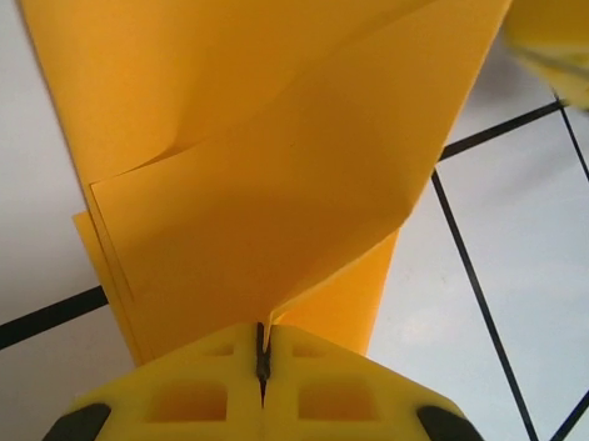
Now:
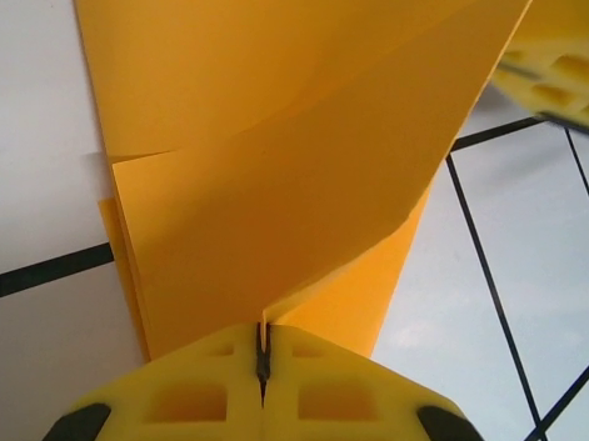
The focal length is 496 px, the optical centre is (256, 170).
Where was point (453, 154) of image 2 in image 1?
[440, 161]
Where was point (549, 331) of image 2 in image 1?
[550, 349]
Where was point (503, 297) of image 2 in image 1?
[497, 318]
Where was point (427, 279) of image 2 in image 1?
[409, 309]
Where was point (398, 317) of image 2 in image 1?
[376, 356]
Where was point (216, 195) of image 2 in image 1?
[156, 247]
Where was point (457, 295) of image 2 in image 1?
[444, 323]
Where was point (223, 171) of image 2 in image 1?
[163, 218]
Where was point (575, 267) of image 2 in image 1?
[579, 275]
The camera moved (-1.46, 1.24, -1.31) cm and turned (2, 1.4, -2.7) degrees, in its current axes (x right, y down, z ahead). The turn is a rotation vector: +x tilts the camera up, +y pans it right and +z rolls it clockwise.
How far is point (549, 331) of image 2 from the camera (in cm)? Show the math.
Same point in image 1: (550, 349)
Lens distortion: small
Corrected for the turn = (550, 349) rotated by (-2, -1.4, 2.7) degrees = (529, 380)
Parallax in y = 380 - 331 = 49 px
Pixels from centre = 380 - 170 = 210 px
Depth = (focal length * move down - pixels from centre * move ahead) / parallax = (496 * 1.24 - 210 * (-1.31)) / 49 = (615.04 - (-275.1)) / 49 = 890.14 / 49 = 18.2 cm
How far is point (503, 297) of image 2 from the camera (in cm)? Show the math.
Same point in image 1: (497, 318)
Lens distortion: small
Corrected for the turn = (497, 318) rotated by (-2, -1.4, 2.7) degrees = (477, 346)
Parallax in y = 346 - 297 = 49 px
Pixels from centre = 346 - 170 = 176 px
Depth = (focal length * move down - pixels from centre * move ahead) / parallax = (496 * 1.24 - 176 * (-1.31)) / 49 = (615.04 - (-230.56)) / 49 = 845.6 / 49 = 17.3 cm
